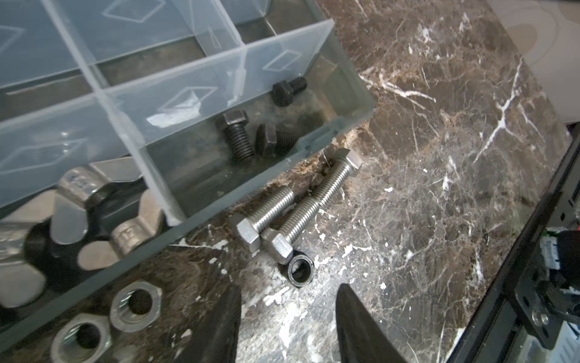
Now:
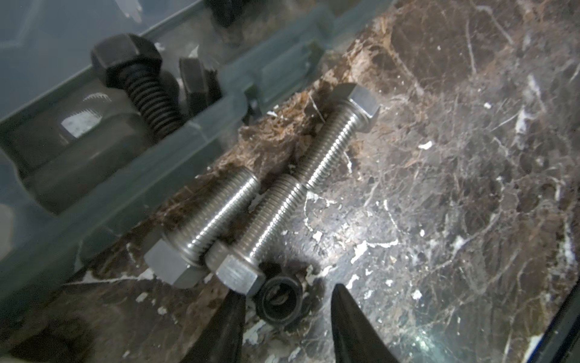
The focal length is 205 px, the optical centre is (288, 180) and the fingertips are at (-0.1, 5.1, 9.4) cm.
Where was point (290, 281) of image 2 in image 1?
[308, 260]
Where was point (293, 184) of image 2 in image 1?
[314, 202]
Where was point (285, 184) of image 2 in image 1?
[309, 201]
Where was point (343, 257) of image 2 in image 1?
[337, 252]
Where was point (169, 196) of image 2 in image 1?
[238, 199]
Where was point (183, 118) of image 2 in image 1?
[255, 154]
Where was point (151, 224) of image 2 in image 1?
[224, 214]
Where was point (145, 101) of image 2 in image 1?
[239, 144]
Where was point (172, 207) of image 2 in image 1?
[238, 205]
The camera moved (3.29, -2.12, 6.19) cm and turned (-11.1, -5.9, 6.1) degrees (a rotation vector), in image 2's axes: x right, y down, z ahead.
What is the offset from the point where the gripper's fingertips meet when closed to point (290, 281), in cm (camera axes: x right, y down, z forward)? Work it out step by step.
Same point in image 1: (308, 260)
Lens distortion: small
With the camera's turn undone = (308, 260) rotated by (11.1, 5.9, -6.1) degrees = (334, 214)
Disparity in y = 214 − 281 = -67 px
Pixels from centre = 214 − 180 = 34 px
Depth = (focal length × move down − pixels from centre × move ahead) / disparity = (205 × (-2.12) − 34 × 6.19) / (-67) = (-434.6 − 210.46) / (-67) = -645.06 / (-67) = 9.6 cm
Right of the camera ≈ 0.1 cm
Down from the camera ≈ 4.4 cm
From the fingertips = (right, down, depth) − fingertips = (0.1, 4.4, 9.6) − (-0.1, 5.1, 9.4) = (0.2, -0.7, 0.2) cm
Between the fingers? yes
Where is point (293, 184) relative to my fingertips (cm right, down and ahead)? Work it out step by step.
Same point in image 1: (314, 202)
Lens distortion: small
With the camera's turn undone = (314, 202) rotated by (11.1, 5.9, -6.1) degrees = (336, 158)
Disparity in x = 336 − 293 = 43 px
Pixels from centre = 336 − 288 = 48 px
Depth = (focal length × move right − pixels from centre × move ahead) / disparity = (205 × 3.29 − 48 × 6.19) / 43 = (674.45 − 297.12) / 43 = 377.33 / 43 = 8.8 cm
Right of the camera = (x − centre x) × depth / focal length = (293 − 288) × 8.8 / 205 = 0.2 cm
Down from the camera = (y − centre y) × depth / focal length = (184 − 180) × 8.8 / 205 = 0.2 cm
From the fingertips = (right, down, depth) − fingertips = (0.2, 0.2, 8.8) − (-0.1, 5.1, 9.4) = (0.3, -4.9, -0.6) cm
Between the fingers? no
